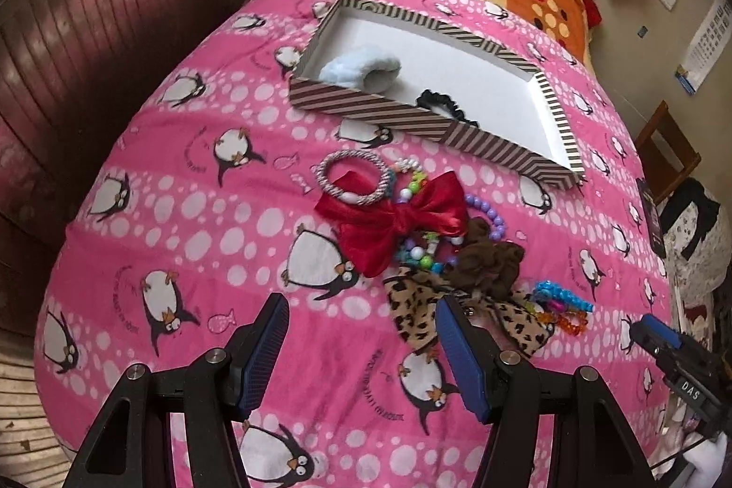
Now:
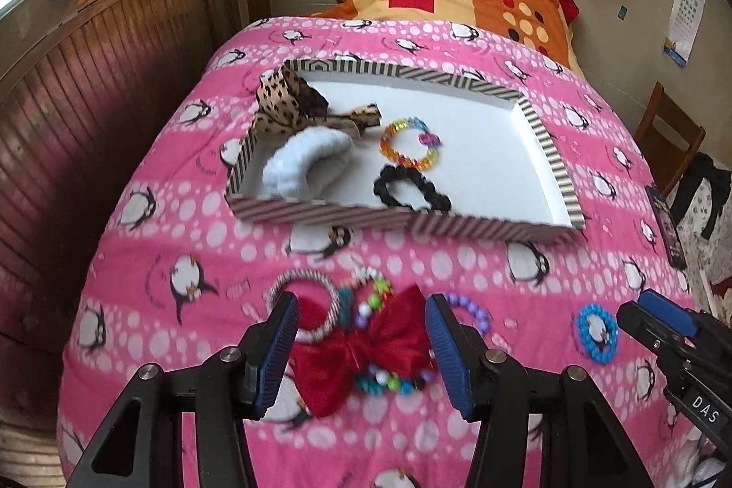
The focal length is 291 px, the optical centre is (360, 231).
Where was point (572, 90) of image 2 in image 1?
[582, 81]
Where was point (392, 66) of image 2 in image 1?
[433, 20]
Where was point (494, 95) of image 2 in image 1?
[515, 65]
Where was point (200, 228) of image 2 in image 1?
[251, 109]
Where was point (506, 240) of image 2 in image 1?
[519, 172]
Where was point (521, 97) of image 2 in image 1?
[538, 71]
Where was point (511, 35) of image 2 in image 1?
[536, 23]
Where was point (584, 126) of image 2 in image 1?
[589, 112]
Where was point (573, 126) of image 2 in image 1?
[579, 109]
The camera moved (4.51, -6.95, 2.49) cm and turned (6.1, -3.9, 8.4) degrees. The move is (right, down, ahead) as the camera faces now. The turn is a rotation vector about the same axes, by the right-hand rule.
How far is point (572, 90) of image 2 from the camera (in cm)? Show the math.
Same point in image 1: (582, 81)
Lens distortion: too large to triangulate
Estimated depth ~ 39.5 cm
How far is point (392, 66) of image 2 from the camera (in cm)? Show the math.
Same point in image 1: (433, 20)
Lens distortion: too large to triangulate
Estimated depth ~ 32.5 cm
